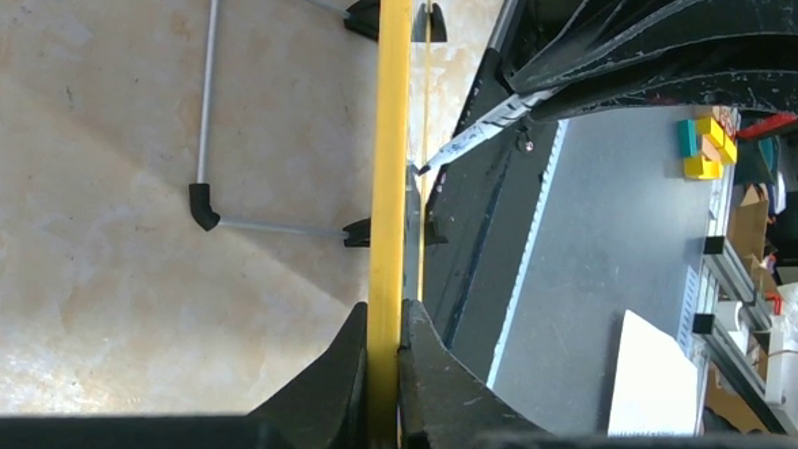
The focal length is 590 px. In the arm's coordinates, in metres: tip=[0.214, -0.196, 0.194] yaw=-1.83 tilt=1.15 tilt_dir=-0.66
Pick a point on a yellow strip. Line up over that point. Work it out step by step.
Yellow strip: pixel (390, 147)
Where the gripper would land: (137, 316)
Offset right in the image ≈ -0.025 m (as if seen from straight overhead; perspective puts the point's pixel right of the landing spot)
Offset up in the image ≈ 0.033 m
Image right, in the arm's axes = (cos(yaw), sin(yaw)) = (cos(-1.83), sin(-1.83)) = (-0.256, -0.967)
Image up, in the arm's axes = (-sin(yaw), cos(yaw)) = (0.967, -0.256)
Move = offset right × image right + offset up × image up = -0.025 × (-0.256, -0.967) + 0.033 × (0.967, -0.256) = (0.038, 0.016) m
Goal = tip + move = (0.214, -0.196) + (0.038, 0.016) = (0.252, -0.180) m
Length of the move = √(0.038² + 0.016²) = 0.041 m
Lined up before moving (within 0.02 m)? 0.041 ≥ 0.02, so no
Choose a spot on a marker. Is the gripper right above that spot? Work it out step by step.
Marker: pixel (510, 110)
Where the gripper would land: (137, 316)
Offset right in the image ≈ 0.106 m
Offset up in the image ≈ 0.090 m
Image right, in the arm's axes = (cos(yaw), sin(yaw)) = (cos(-1.83), sin(-1.83)) = (-0.256, -0.967)
Image up, in the arm's axes = (-sin(yaw), cos(yaw)) = (0.967, -0.256)
Move = offset right × image right + offset up × image up = 0.106 × (-0.256, -0.967) + 0.090 × (0.967, -0.256) = (0.060, -0.126) m
Goal = tip + move = (0.214, -0.196) + (0.060, -0.126) = (0.274, -0.322) m
Length of the move = √(0.060² + (-0.126)²) = 0.140 m
Lined up (within 0.02 m)? 0.140 ≥ 0.02, so no
